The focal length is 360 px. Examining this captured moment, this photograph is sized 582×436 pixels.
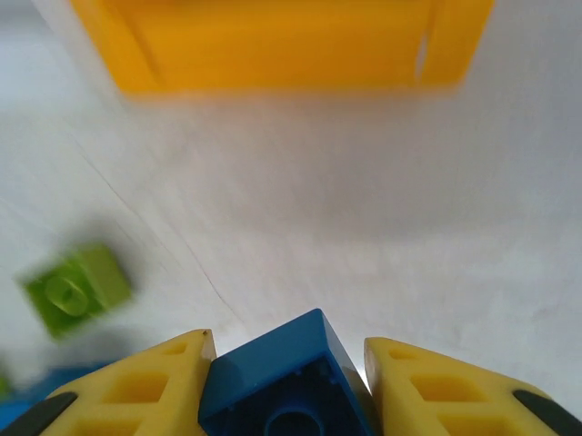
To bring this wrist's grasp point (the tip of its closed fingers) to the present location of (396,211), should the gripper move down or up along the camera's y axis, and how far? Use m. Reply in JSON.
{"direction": "up", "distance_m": 0.039}

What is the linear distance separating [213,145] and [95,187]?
0.199ft

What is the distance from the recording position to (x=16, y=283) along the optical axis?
176 mm

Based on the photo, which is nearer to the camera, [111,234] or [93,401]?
[93,401]

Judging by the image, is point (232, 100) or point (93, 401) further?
point (232, 100)

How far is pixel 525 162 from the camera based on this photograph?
145mm

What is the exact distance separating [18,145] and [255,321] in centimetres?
14.1

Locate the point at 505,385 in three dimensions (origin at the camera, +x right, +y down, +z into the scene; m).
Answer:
(0.039, 0.030, 0.064)

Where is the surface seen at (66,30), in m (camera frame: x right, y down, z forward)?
(-0.100, -0.086, 0.161)

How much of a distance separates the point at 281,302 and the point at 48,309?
0.10m

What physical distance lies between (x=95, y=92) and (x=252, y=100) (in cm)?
7.4

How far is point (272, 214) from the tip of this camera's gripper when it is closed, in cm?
7.6

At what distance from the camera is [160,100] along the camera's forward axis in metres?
0.16

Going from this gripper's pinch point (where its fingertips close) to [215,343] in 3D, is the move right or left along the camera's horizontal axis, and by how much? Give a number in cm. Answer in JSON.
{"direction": "left", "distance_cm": 1.8}

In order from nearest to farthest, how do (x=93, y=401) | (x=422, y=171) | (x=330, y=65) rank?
(x=93, y=401) < (x=330, y=65) < (x=422, y=171)

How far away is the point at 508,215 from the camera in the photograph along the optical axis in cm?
14.7

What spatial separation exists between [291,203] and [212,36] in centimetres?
7.2

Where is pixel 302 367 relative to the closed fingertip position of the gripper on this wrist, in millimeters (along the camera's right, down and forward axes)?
(2, -6, -23)

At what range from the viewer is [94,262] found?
0.498 ft

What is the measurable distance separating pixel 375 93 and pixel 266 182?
59 millimetres

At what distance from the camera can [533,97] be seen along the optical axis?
14.3cm

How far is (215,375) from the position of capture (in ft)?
0.26

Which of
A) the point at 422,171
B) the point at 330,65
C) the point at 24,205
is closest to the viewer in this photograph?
the point at 330,65

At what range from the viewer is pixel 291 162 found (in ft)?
0.51

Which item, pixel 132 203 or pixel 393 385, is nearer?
pixel 393 385

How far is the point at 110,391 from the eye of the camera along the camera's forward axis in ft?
0.21

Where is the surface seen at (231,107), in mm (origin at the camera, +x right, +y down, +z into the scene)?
(-24, -49, 156)
